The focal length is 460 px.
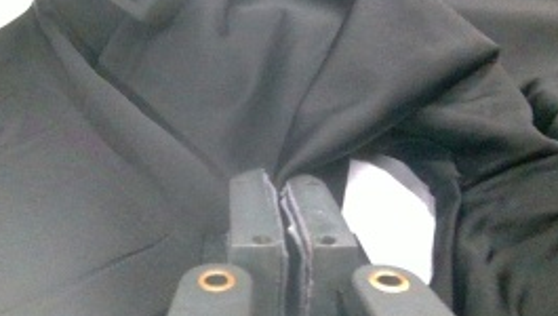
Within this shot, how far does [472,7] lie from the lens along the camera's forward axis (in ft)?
0.643

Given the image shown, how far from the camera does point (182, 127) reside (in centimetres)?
15.8

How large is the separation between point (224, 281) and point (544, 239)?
0.357ft

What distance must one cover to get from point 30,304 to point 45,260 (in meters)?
0.015

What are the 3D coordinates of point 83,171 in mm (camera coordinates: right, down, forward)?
(-69, 5, 154)

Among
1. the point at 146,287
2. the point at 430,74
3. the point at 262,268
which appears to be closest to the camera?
the point at 262,268

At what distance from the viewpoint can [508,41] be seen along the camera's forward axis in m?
0.186

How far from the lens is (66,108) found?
0.166 metres

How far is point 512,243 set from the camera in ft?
0.440

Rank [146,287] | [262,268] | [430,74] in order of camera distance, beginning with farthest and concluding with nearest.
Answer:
[430,74]
[146,287]
[262,268]

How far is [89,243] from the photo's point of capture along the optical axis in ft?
0.439

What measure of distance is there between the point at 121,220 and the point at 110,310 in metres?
0.030

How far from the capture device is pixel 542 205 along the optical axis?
0.141m

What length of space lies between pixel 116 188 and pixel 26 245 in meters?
0.033

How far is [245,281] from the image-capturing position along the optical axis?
69mm

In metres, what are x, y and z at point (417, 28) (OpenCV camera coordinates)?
(0.046, -0.043, 0.161)

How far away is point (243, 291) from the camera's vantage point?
67 millimetres

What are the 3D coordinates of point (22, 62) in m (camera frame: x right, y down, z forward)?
(-0.102, -0.038, 0.174)

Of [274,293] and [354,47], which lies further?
[354,47]

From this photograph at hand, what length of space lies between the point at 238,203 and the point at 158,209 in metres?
0.056

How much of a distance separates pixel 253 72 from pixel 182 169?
0.150 feet

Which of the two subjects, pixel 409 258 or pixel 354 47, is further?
pixel 354 47

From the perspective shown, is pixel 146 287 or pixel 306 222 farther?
pixel 146 287
